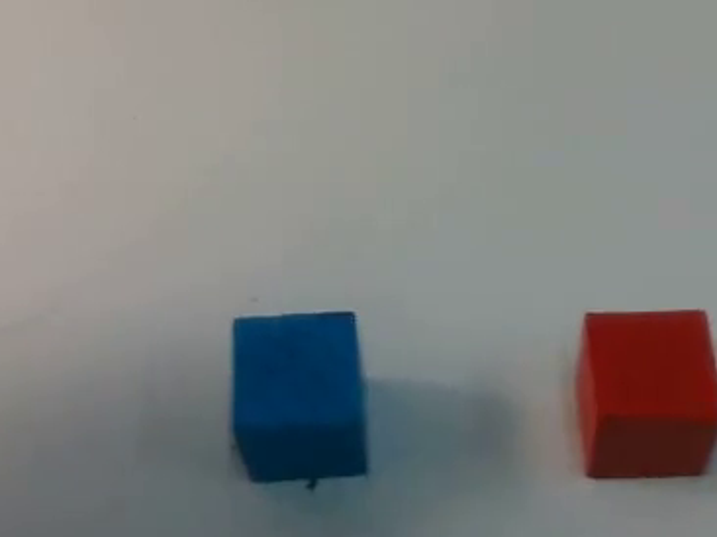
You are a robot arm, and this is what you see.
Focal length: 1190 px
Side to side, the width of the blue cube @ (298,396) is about 5.0 centimeters.
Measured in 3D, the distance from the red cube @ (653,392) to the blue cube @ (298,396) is 13.4 centimeters.
